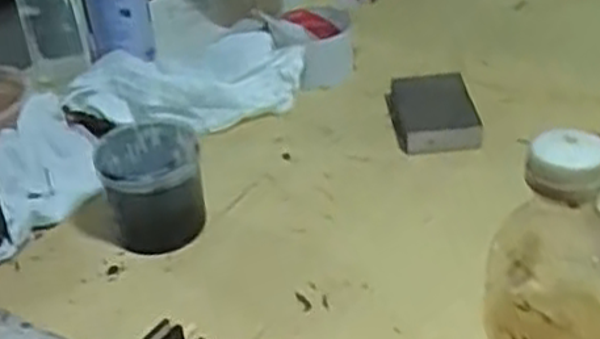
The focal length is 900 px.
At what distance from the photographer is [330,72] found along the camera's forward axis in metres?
0.922

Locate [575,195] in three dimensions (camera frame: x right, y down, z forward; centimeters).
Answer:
(13.5, 1.3, 44.2)

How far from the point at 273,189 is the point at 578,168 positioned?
378 millimetres

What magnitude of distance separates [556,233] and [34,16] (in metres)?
0.701

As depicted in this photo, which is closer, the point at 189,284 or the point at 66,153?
the point at 189,284

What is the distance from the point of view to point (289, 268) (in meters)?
0.690

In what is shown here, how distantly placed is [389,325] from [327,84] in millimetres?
340

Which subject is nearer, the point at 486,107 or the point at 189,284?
the point at 189,284

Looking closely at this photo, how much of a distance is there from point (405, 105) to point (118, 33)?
1.205 feet

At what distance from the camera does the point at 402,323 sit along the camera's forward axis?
2.148ft

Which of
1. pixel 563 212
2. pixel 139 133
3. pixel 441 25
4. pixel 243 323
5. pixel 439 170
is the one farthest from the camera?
pixel 441 25

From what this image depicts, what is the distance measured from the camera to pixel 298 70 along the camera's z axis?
2.966 feet

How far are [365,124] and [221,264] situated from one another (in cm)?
22.9

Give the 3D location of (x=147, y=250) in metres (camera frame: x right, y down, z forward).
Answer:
(-0.125, 0.066, 0.737)

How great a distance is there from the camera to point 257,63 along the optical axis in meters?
0.883

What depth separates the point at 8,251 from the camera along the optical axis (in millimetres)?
751

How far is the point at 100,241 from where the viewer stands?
722mm

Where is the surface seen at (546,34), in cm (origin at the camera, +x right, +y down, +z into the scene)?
(28.0, -15.3, 102.6)

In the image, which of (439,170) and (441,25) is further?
(441,25)

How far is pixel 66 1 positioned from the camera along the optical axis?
37.59 inches

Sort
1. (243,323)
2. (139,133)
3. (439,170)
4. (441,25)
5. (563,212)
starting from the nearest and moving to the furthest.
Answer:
(563,212)
(243,323)
(139,133)
(439,170)
(441,25)

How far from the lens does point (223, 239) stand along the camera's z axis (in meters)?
0.732

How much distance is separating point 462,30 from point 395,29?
0.255 ft
